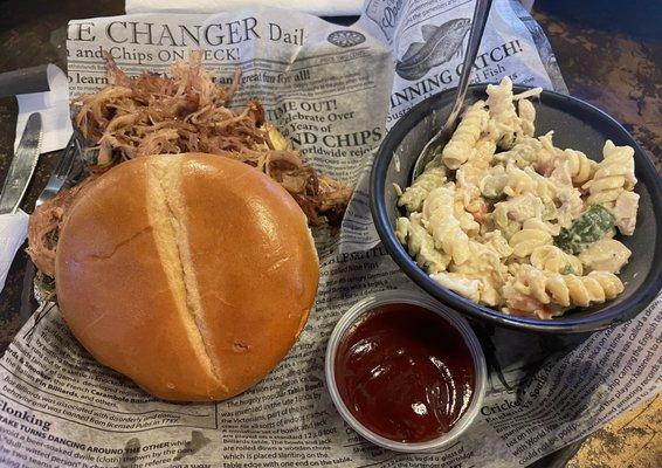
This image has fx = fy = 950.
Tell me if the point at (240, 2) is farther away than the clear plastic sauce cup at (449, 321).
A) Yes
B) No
A
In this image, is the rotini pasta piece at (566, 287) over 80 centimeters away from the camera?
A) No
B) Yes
A
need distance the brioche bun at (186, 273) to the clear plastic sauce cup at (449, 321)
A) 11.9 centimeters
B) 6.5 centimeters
A
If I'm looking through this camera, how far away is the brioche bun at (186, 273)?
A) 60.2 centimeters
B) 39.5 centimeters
B
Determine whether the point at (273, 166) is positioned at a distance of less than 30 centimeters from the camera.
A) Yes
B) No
B
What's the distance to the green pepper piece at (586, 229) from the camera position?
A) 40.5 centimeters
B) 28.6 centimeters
A
